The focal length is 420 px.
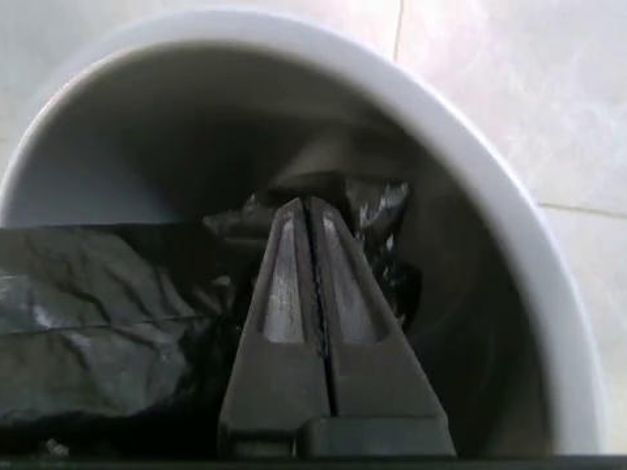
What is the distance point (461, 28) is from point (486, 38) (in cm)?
1.9

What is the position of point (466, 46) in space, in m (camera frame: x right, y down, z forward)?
(0.110, -0.136, 0.314)

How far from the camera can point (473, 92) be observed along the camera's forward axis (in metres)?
0.318

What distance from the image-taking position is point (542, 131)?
0.307m

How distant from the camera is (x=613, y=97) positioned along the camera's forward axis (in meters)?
0.290

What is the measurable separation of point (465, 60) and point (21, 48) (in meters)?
0.458

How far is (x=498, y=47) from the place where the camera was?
0.308 metres

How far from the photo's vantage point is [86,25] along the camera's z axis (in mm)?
398

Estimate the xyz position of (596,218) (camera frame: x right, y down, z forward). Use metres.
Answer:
(0.191, -0.011, 0.302)

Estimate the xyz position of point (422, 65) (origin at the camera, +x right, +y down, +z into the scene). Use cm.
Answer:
(8.1, -12.7, 32.5)

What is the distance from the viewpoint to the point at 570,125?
30.1 centimetres

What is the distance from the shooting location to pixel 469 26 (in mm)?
312

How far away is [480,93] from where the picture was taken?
1.041ft

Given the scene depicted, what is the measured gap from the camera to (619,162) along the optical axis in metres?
0.294
